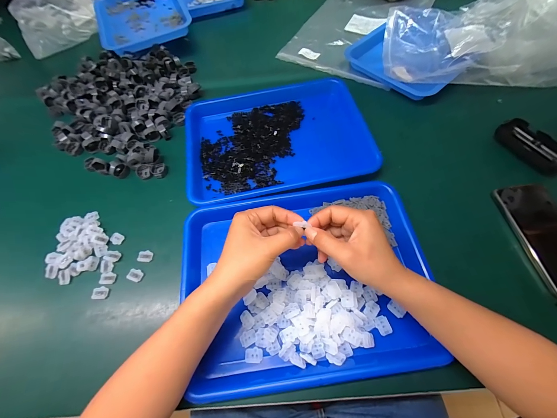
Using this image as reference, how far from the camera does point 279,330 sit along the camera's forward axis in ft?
1.008

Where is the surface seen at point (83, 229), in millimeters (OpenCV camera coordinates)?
(-313, 33, 385)

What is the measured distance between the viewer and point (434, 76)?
1.544 feet

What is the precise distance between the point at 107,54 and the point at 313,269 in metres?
0.683

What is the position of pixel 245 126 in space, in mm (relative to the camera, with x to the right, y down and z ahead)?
(-64, -161, 469)

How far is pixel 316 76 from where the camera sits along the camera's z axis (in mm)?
553

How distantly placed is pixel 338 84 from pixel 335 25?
0.876 ft

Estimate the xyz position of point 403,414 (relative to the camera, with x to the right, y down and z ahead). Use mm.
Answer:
(195, 321, 374)

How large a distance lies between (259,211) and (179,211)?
194 mm

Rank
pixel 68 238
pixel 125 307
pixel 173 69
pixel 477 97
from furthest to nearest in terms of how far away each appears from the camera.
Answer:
pixel 173 69, pixel 477 97, pixel 68 238, pixel 125 307

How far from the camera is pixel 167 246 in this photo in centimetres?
38.0

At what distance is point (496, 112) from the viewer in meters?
0.460

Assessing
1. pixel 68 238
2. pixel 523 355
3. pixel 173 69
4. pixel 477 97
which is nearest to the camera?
pixel 523 355

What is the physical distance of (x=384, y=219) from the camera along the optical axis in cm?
36.6

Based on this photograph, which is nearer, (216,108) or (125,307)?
(125,307)

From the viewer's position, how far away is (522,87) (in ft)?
1.505

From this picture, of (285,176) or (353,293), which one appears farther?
(285,176)

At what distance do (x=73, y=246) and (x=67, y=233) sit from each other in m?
0.031

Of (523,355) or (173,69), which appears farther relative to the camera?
(173,69)

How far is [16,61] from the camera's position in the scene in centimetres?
62.9

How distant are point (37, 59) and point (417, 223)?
1096mm

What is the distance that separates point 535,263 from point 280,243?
1.188ft

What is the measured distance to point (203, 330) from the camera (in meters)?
0.241
